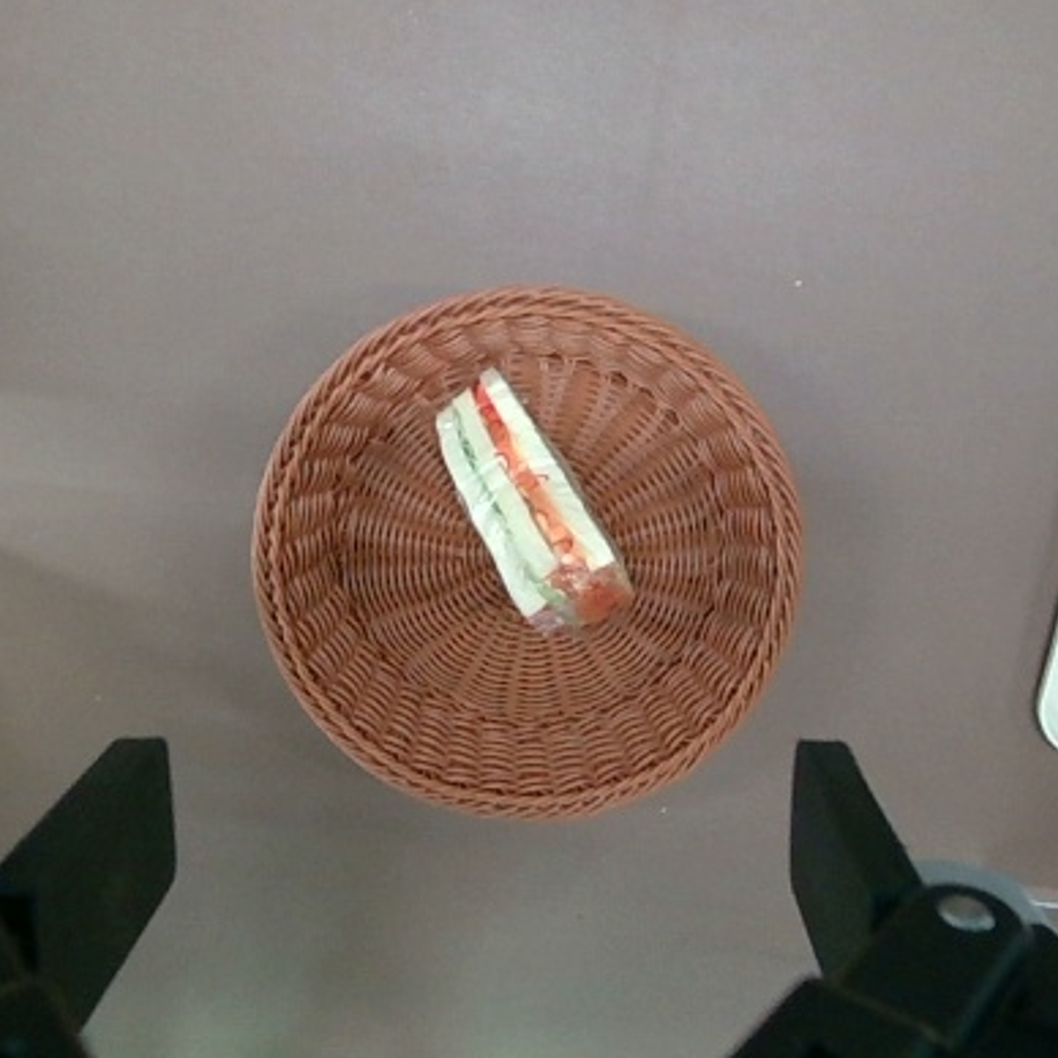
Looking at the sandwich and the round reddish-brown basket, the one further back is the round reddish-brown basket.
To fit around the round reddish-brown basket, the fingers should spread 29.0 cm.
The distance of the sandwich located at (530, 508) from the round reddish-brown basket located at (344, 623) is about 15.8 cm.
